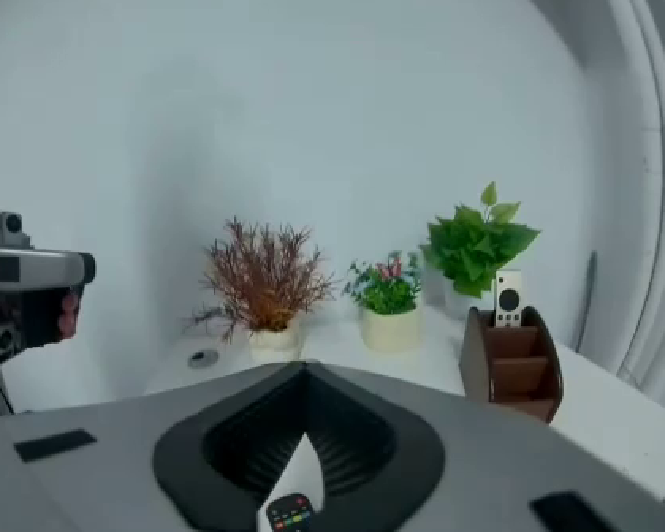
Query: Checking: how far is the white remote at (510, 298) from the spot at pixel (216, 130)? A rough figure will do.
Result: ~643mm.
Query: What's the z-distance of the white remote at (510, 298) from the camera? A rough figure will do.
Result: ~333mm.
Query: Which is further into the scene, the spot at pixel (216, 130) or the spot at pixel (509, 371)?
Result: The spot at pixel (216, 130).
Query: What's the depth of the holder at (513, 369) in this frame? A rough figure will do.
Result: ~286mm.
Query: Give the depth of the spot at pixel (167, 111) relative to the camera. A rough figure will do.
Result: ~405mm.
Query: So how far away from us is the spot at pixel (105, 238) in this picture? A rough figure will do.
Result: ~450mm.
